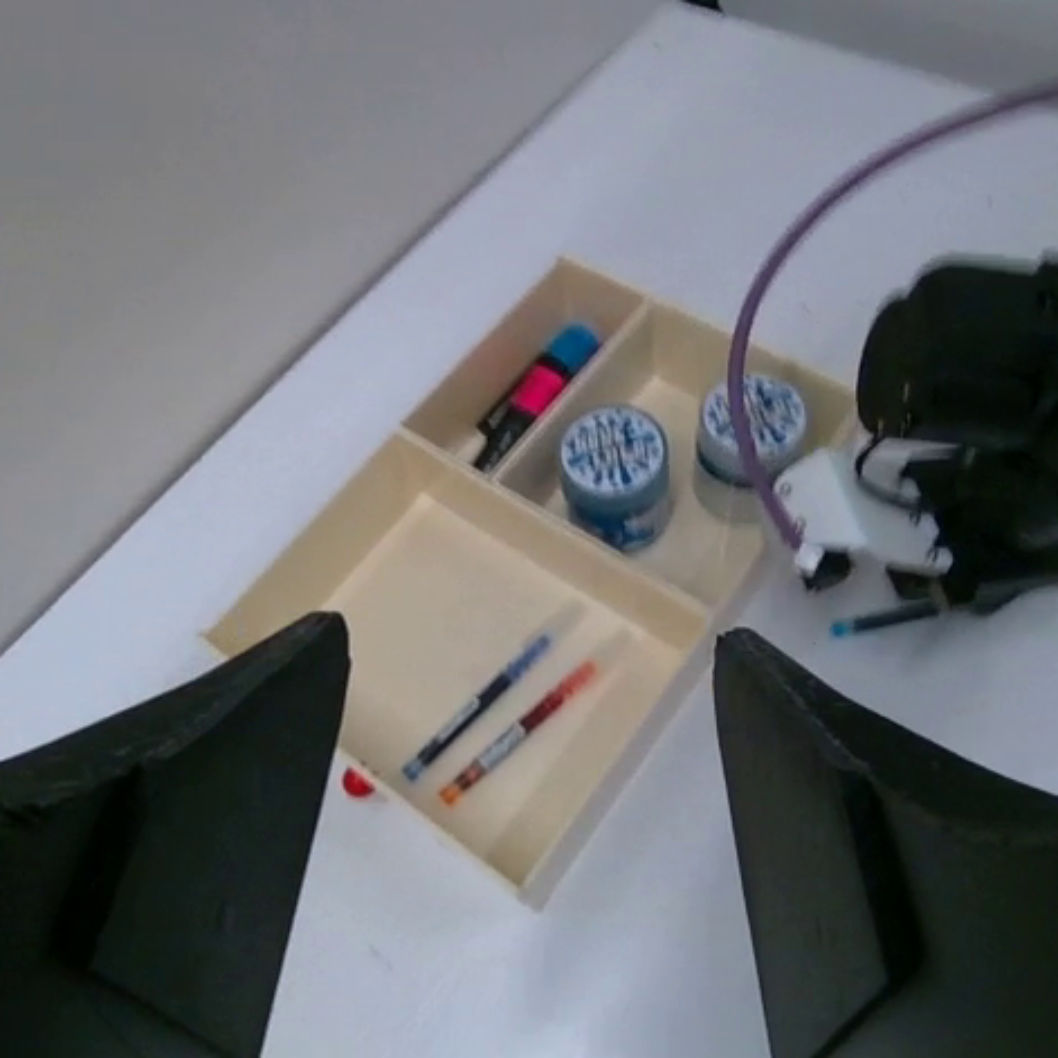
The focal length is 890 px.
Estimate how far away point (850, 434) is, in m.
0.51
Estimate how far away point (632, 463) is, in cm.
50.2
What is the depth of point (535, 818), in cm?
47.9
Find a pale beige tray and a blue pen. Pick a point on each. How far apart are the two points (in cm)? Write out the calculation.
Pale beige tray: at (443, 560), depth ≈ 56.3 cm
Blue pen: at (564, 621), depth ≈ 53.3 cm
Difference in the image plane ≈ 8.5 cm
Depth difference = 56.3 - 53.3 = 3.0 cm
Straight-line distance = sqrt(difference in the image plane^2 + depth difference^2) = sqrt(8.5^2 + 3.0^2) = 9.0 cm
